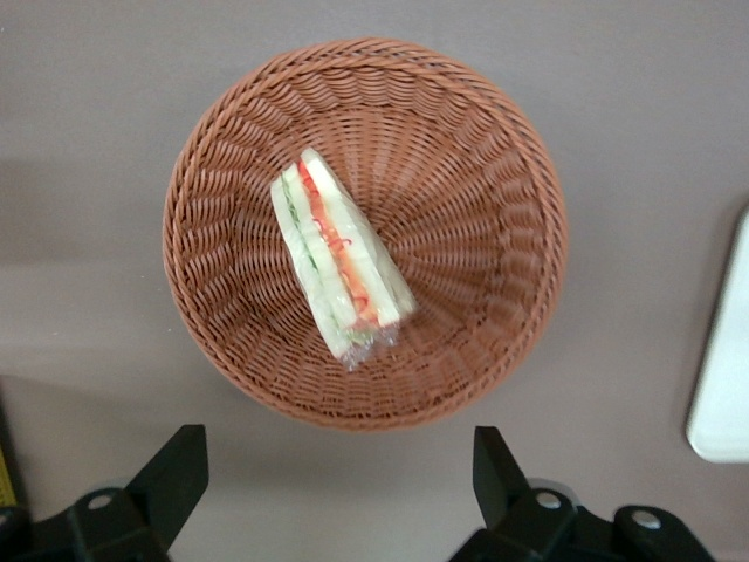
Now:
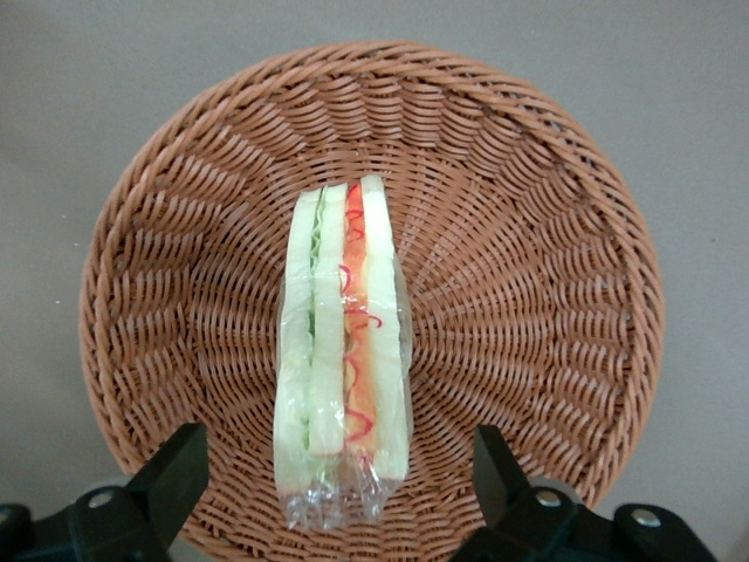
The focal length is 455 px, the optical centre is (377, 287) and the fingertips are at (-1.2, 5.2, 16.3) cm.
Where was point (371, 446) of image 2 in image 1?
[372, 311]
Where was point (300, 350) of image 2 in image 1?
[312, 279]
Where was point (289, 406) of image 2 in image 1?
[320, 312]
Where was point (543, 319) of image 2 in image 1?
[488, 217]
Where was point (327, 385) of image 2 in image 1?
[334, 291]
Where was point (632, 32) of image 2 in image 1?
out of view
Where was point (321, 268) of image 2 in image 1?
[303, 226]
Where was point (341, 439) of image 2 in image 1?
[354, 315]
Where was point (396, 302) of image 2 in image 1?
[354, 224]
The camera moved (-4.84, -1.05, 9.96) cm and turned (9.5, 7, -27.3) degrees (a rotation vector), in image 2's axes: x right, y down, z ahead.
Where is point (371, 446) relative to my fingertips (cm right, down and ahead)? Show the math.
Match in image 1: (372, 311)
Lens distortion: small
With the camera's turn undone = (372, 311) rotated by (-9.5, -7, 27.3) degrees = (288, 367)
Parallax in x = 288 - 371 = -83 px
Pixels from centre = 288 - 377 = -89 px
Depth = (focal length * move right - pixels from centre * move ahead) / parallax = (455 * (-4.84) - (-89) * 9.96) / (-83) = (-2202.2 - (-886.44)) / (-83) = -1315.76 / (-83) = 15.9 cm
Right of the camera = (x - centre x) * depth / focal length = (371 - 377) * 15.9 / 455 = -0.2 cm
Down from the camera = (y - centre y) * depth / focal length = (446 - 287) * 15.9 / 455 = 5.6 cm
Offset = (right, down, depth) - fingertips = (-0.2, 5.6, 15.9) - (-1.2, 5.2, 16.3) = (1.0, 0.4, -0.4) cm
Between the fingers? yes
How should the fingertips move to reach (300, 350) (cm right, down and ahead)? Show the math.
Match in image 1: (312, 279)
Lens distortion: small
With the camera's turn undone = (312, 279) rotated by (-9.5, -7, 27.3) degrees = (249, 310)
Parallax in x = 249 - 300 = -51 px
Pixels from centre = 249 - 377 = -128 px
Depth = (focal length * move right - pixels from centre * move ahead) / parallax = (455 * (-4.84) - (-128) * 9.96) / (-51) = (-2202.2 - (-1274.88)) / (-51) = -927.32 / (-51) = 18.2 cm
Right of the camera = (x - centre x) * depth / focal length = (300 - 377) * 18.2 / 455 = -3.1 cm
Down from the camera = (y - centre y) * depth / focal length = (350 - 287) * 18.2 / 455 = 2.5 cm
Offset = (right, down, depth) - fingertips = (-3.1, 2.5, 18.2) - (-1.2, 5.2, 16.3) = (-1.9, -2.7, 1.9) cm
Between the fingers? no
